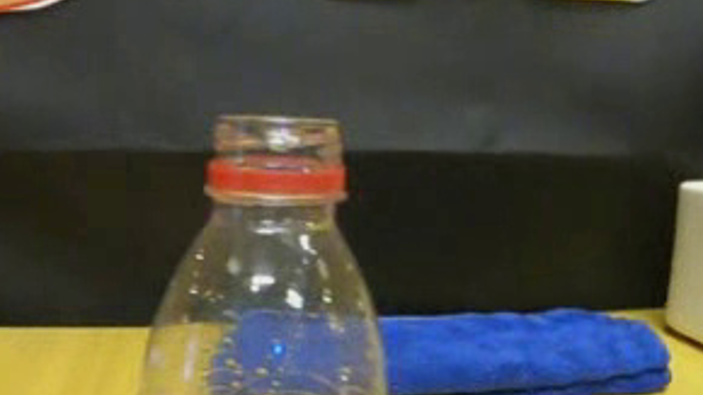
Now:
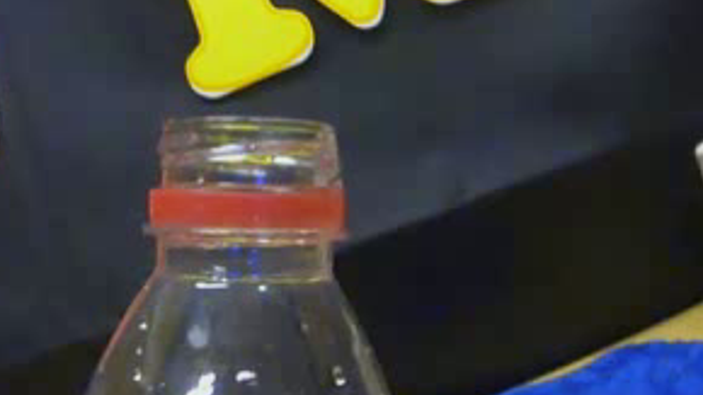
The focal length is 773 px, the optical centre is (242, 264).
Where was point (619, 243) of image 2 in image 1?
[594, 229]
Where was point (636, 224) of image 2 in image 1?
[612, 219]
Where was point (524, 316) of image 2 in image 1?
[491, 261]
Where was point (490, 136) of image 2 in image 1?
[528, 110]
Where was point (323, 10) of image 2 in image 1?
out of view
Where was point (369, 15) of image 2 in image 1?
out of view
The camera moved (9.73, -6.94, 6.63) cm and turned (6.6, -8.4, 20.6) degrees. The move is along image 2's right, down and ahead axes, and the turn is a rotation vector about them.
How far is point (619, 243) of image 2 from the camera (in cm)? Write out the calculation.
Match in image 1: (594, 229)
Lens distortion: too large to triangulate
Depth by eye ~ 54.0 cm
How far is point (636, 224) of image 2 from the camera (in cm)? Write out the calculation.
Match in image 1: (612, 219)
Lens distortion: too large to triangulate
Depth by eye ~ 53.6 cm
